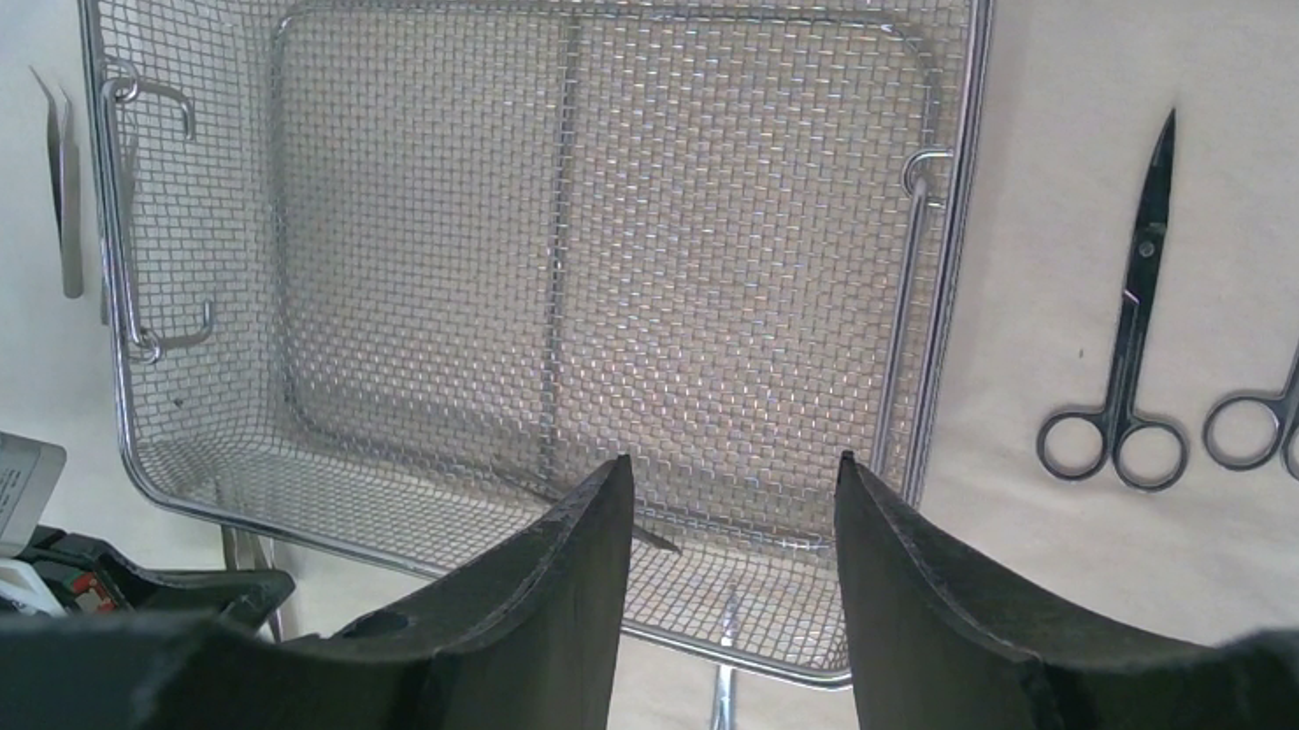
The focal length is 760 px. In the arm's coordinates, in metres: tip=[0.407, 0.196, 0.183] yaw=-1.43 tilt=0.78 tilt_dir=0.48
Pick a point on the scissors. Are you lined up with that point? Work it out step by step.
Scissors: at (1294, 406)
Going straight down, the gripper lands at: (862, 365)
Error right in the image: about 0.153 m
Error up in the image: about -0.010 m
Image right, in the arm's axes = (cos(yaw), sin(yaw)) = (cos(-1.43), sin(-1.43)) = (0.140, -0.990)
Image up, in the arm's axes = (-sin(yaw), cos(yaw)) = (0.990, 0.140)
Move = error right * image right + error up * image up = 0.153 * (0.140, -0.990) + (-0.010) * (0.990, 0.140) = (0.012, -0.153) m
Goal = tip + move = (0.407, 0.196) + (0.012, -0.153) = (0.419, 0.043) m
Distance to move = sqrt(0.012^2 + (-0.153)^2) = 0.153 m
Lined up (within 0.02 m)? 0.153 >= 0.02, so no
